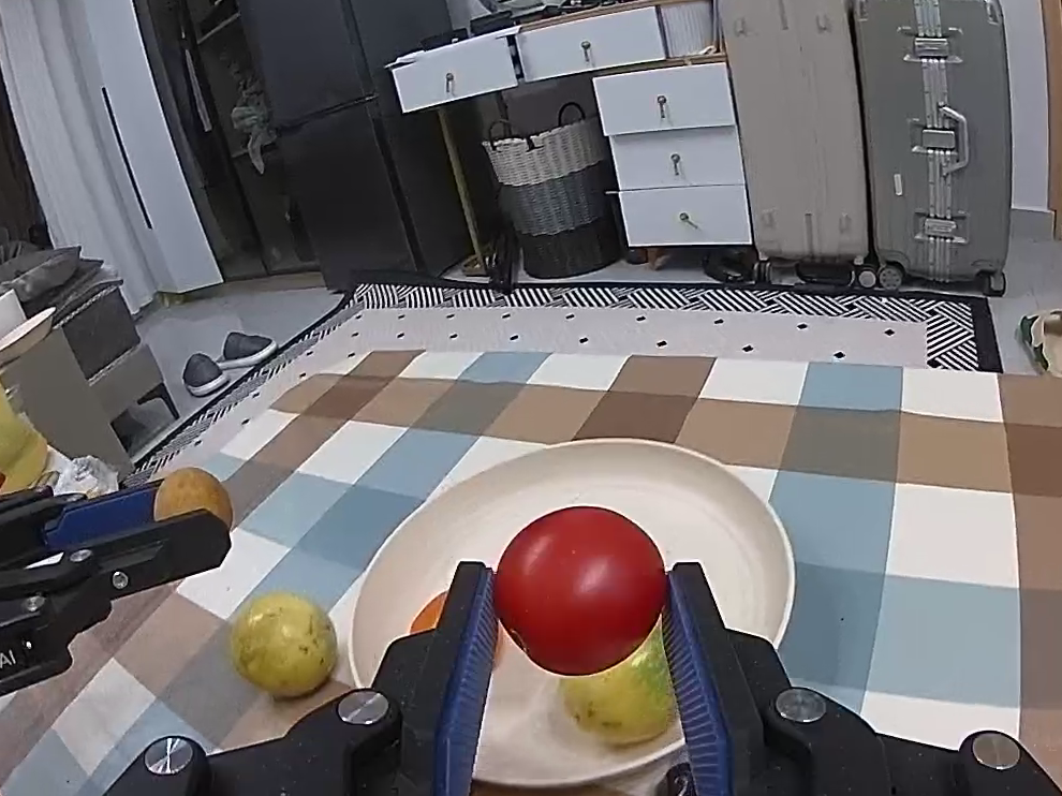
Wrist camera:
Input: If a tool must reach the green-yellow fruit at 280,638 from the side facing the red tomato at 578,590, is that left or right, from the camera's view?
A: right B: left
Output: A
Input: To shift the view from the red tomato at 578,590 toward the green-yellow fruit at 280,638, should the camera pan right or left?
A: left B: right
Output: A
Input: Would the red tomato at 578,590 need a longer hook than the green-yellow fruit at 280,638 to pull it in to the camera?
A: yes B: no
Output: B
